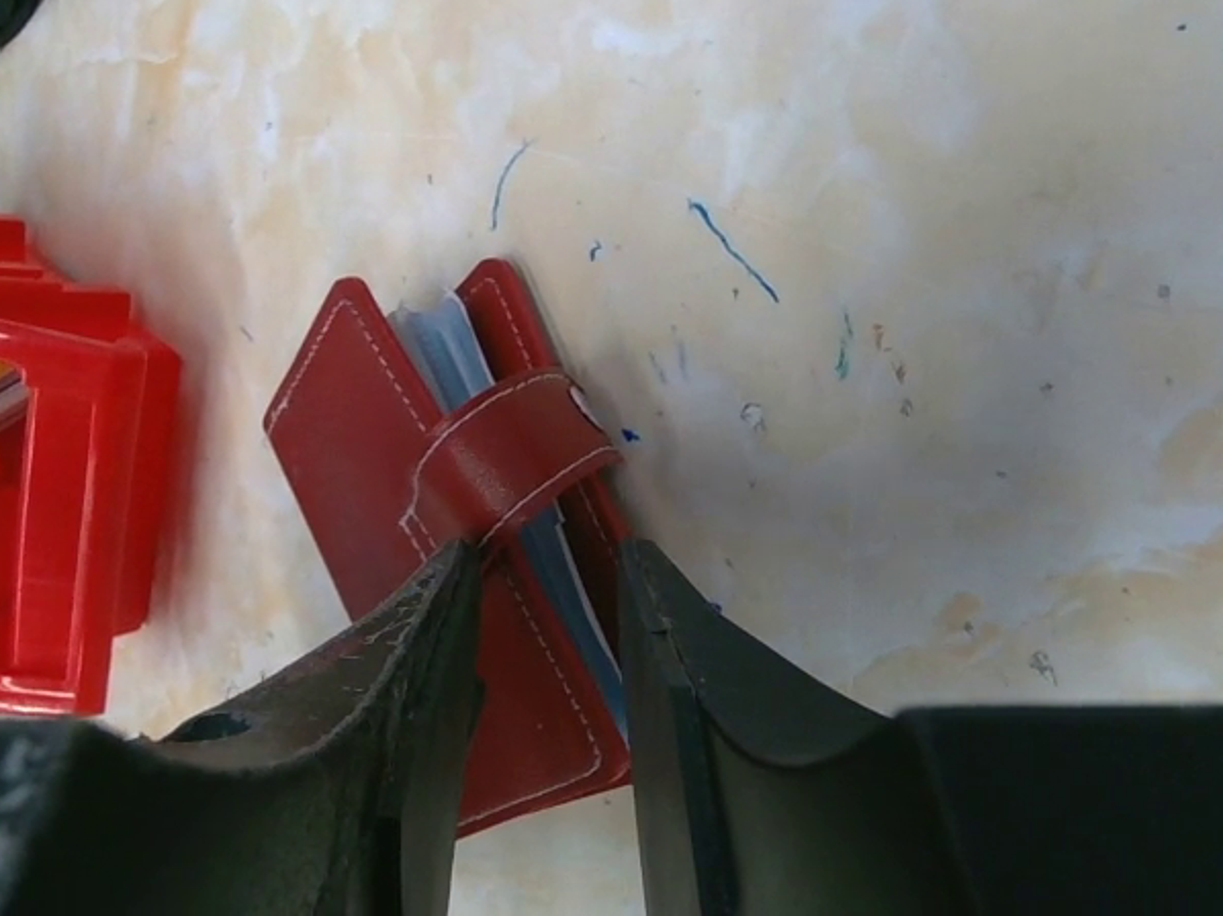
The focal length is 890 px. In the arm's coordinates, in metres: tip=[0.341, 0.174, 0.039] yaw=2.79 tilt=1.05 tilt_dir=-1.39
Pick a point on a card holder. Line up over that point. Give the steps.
Card holder: at (414, 477)
Going straight down, the gripper lands at: (579, 547)
Gap right in the picture ≈ -0.028 m
Gap up in the picture ≈ 0.011 m
Picture right, in the arm's axes = (cos(yaw), sin(yaw)) = (cos(2.79), sin(2.79)) = (-0.939, 0.344)
Picture up, in the arm's axes = (-sin(yaw), cos(yaw)) = (-0.344, -0.939)
Move = gap right · picture right + gap up · picture up = -0.028 · (-0.939, 0.344) + 0.011 · (-0.344, -0.939) = (0.023, -0.020) m
New position = tip + move = (0.341, 0.174) + (0.023, -0.020) = (0.364, 0.154) m
Length of the move = √(0.023² + (-0.020)²) = 0.030 m
Lined up before the move (within 0.02 m)? 0.030 ≥ 0.02, so no
